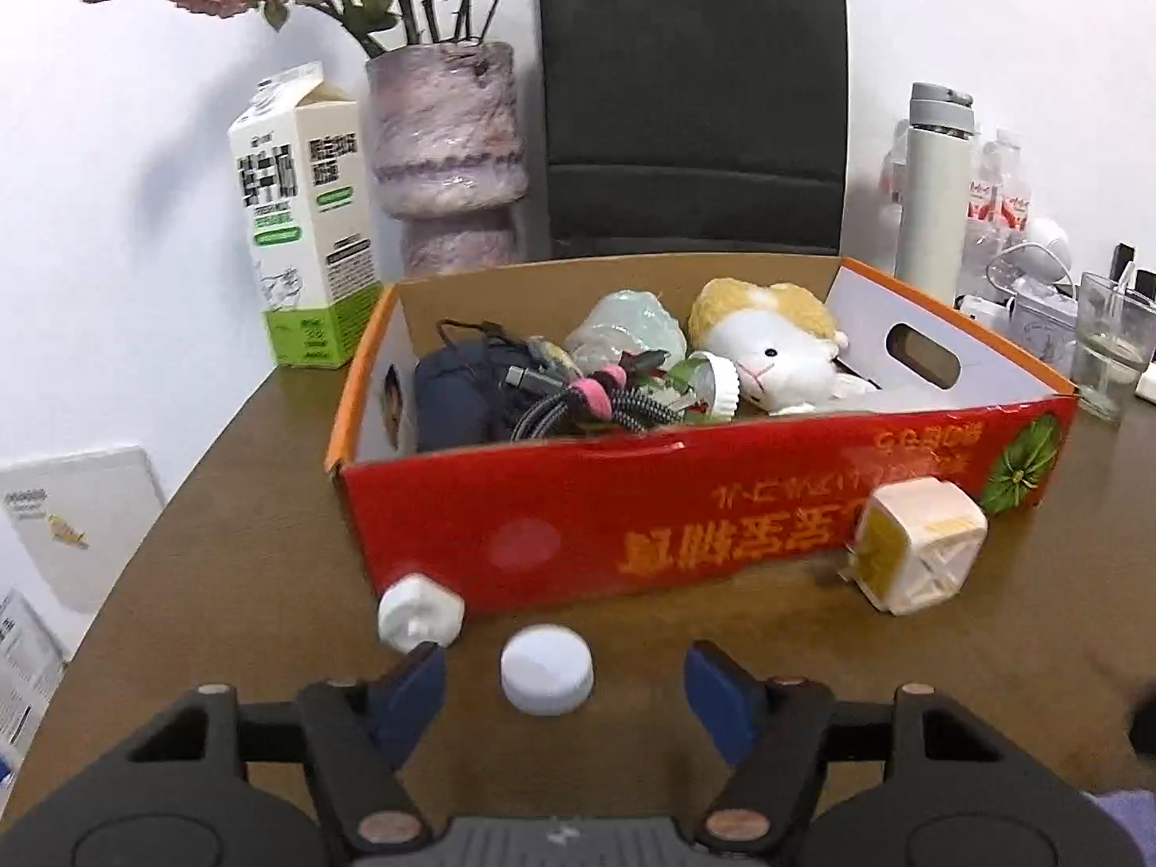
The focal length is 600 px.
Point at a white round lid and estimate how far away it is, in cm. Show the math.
Pixel: (548, 676)
Opposite edges: (500, 669), (592, 669)
Span in pixels = 592 − 500 = 92 px
Actual span ≈ 2.9 cm
Distance from the camera = focal length × actual span ÷ span in pixels = 600 × 2.9 ÷ 92 = 18.9 cm
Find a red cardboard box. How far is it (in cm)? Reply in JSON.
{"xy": [544, 521], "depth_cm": 18.5}
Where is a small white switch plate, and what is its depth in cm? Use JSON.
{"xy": [83, 514], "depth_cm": 71.9}
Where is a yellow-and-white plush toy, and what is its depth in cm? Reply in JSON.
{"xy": [779, 334], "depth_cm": 30.4}
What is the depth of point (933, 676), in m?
0.176
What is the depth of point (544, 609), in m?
0.213
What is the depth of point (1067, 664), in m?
0.168
